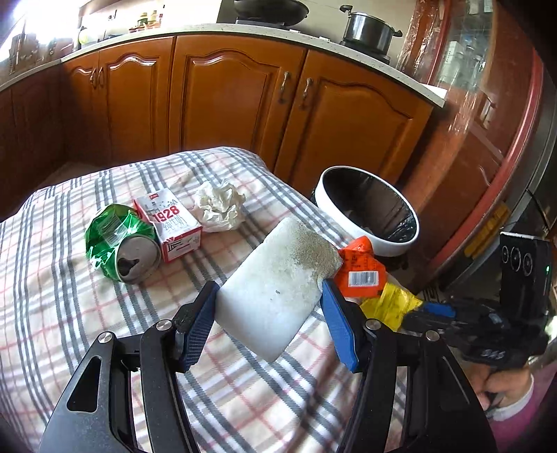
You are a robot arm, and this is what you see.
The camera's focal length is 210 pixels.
Input: Can you tell how much farther the camera is from point (206,221) than from point (315,390)? Roughly is fine. Say it as you would aloud.
Output: nine centimetres
Input: How far into the scene is point (258,70), counting from the camera? Roughly is fine. Say it as you would aloud.
Output: fifty-four centimetres
Input: i need the depth for point (405,191)
Roughly is fine. Say it as you would aloud.
Output: seventy-three centimetres
Input: Tell me the distance between point (92,214) and point (179,162). Roughly is fine. Say it as you would aloud.
Output: seventeen centimetres
Input: Would you say point (92,214) or point (179,162) is farther from the camera?
Output: point (179,162)
Input: Check whether the distance from the camera to point (193,324) exceeds 20 centimetres. (Y/N)
Output: N
Input: Compute the norm of the vector from point (206,221) to point (193,324). Roughly is fine. Say it as you would aloud.
Output: sixteen centimetres
